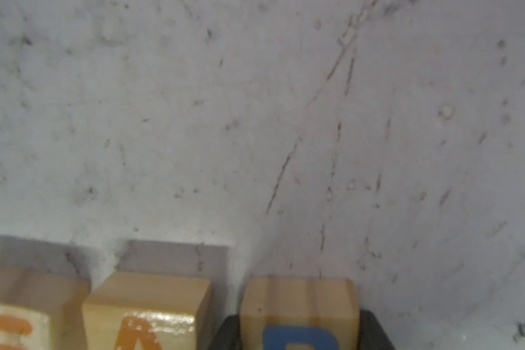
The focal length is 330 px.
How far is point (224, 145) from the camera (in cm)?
8.8
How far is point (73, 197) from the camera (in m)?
0.095
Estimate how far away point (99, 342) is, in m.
0.087
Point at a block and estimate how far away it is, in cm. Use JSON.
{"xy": [297, 315], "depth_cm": 8.3}
